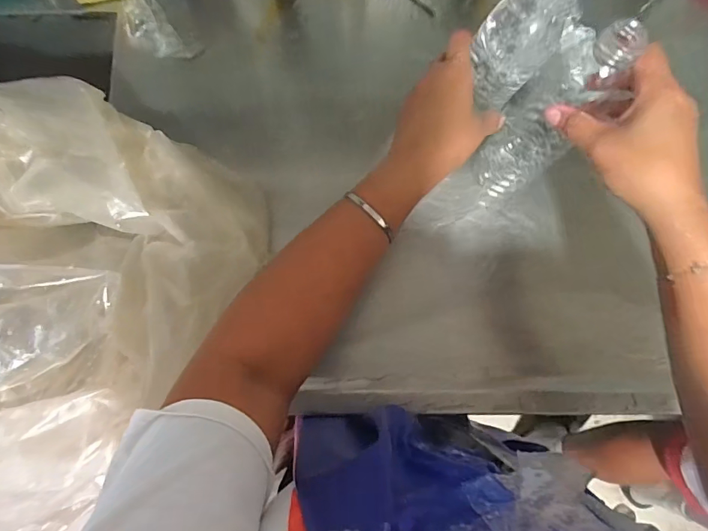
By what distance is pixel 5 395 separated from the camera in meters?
0.36

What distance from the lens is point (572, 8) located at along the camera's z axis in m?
0.34

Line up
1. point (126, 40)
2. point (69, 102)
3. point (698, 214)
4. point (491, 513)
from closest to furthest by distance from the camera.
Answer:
1. point (491, 513)
2. point (698, 214)
3. point (69, 102)
4. point (126, 40)

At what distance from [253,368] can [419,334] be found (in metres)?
0.24

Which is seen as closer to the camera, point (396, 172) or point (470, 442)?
point (396, 172)

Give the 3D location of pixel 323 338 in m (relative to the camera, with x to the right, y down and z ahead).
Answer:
(-0.023, 0.056, 0.335)

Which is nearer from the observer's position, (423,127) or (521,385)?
(423,127)

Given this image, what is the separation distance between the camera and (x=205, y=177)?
456 mm

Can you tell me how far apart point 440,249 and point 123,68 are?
0.43m

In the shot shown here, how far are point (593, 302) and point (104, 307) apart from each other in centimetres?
51.7

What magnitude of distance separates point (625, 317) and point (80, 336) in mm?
560

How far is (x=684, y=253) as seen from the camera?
312 millimetres

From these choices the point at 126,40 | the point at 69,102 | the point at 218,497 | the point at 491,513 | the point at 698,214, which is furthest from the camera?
the point at 126,40

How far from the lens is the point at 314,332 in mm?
327

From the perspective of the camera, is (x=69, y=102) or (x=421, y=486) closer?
(x=421, y=486)

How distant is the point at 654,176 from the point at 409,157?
16.5 centimetres

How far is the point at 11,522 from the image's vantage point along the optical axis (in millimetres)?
336

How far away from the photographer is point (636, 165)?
32.2 cm

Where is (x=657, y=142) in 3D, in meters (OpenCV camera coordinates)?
(0.203, -0.082, 0.316)

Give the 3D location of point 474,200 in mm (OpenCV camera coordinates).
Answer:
(136, -73, 519)

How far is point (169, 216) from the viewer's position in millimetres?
400

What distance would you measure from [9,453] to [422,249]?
0.43 m

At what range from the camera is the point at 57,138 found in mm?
383
